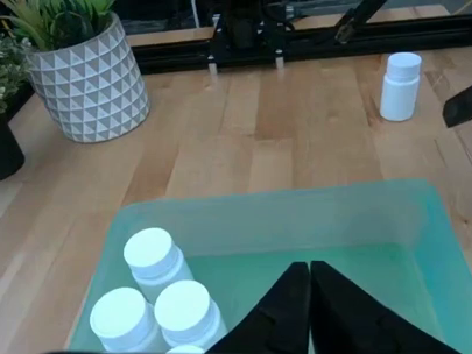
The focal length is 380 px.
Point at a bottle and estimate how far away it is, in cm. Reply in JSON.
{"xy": [404, 62], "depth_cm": 42.9}
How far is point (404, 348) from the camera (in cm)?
5.8
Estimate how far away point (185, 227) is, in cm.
32.5
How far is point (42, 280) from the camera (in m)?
0.355
